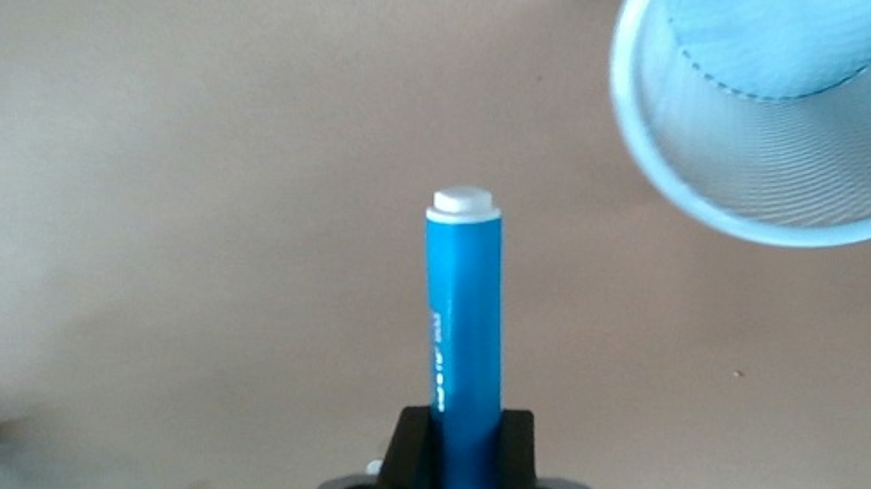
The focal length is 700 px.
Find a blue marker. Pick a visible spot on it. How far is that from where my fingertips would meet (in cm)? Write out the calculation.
Where the fingertips would meet: pixel (471, 452), depth ≈ 16.4 cm
Blue marker: pixel (463, 325), depth ≈ 14.0 cm
Forward = object depth - fingertip depth = 14.0 - 16.4 = -2.4 cm
Right of the fingertips ≈ 0.0 cm
Down from the fingertips ≈ -3.5 cm
Distance = √(forward² + right² + down²) = √((-2.4)² + 0.0² + (-3.5)²) = 4.2 cm
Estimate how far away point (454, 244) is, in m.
0.137
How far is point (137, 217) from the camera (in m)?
0.380
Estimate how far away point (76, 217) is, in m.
0.394
